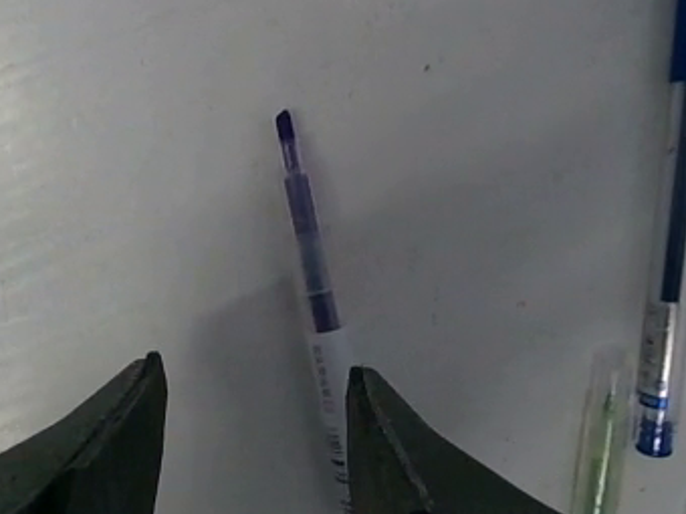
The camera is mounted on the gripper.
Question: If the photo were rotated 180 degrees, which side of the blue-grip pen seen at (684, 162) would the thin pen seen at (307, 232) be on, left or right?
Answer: right

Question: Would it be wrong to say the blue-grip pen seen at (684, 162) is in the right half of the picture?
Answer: no

